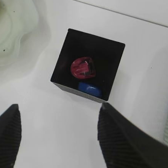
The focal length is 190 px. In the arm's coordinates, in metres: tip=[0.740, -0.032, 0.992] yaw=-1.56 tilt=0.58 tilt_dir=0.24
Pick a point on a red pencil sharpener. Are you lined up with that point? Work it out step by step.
Red pencil sharpener: pixel (82, 67)
Where the gripper would land: (73, 99)
Gap right in the picture: about 0.017 m
Gap up in the picture: about 0.051 m
Picture right, in the arm's axes = (cos(yaw), sin(yaw)) = (cos(-1.56), sin(-1.56)) = (0.011, -1.000)
Picture up, in the arm's axes = (-sin(yaw), cos(yaw)) = (1.000, 0.011)
Move = gap right * picture right + gap up * picture up = 0.017 * (0.011, -1.000) + 0.051 * (1.000, 0.011) = (0.051, -0.016) m
Goal = tip + move = (0.740, -0.032) + (0.051, -0.016) = (0.791, -0.048) m
Length of the move = sqrt(0.051^2 + (-0.016)^2) = 0.053 m
Lined up (within 0.02 m)? 0.053 >= 0.02, so no
